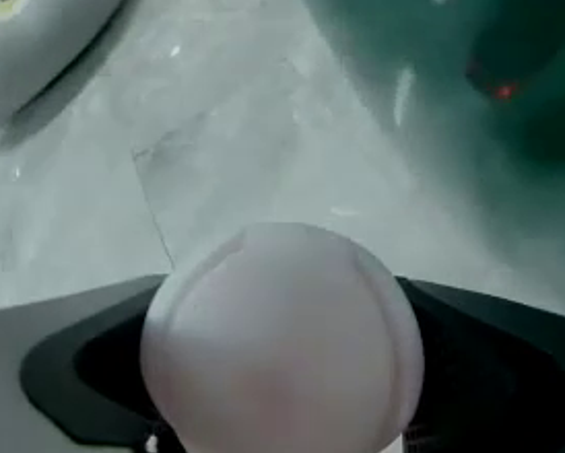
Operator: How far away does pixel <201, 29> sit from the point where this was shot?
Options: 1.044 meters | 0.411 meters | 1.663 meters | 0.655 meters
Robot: 0.655 meters
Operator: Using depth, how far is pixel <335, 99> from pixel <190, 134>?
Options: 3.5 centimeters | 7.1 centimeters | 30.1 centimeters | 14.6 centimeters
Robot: 30.1 centimeters
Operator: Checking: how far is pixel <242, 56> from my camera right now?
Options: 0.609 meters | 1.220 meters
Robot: 0.609 meters
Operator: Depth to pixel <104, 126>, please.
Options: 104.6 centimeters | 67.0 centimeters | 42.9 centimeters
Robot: 67.0 centimeters
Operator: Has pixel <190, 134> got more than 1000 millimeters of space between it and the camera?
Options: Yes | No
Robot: No
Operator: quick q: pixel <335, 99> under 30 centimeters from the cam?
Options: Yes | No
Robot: No
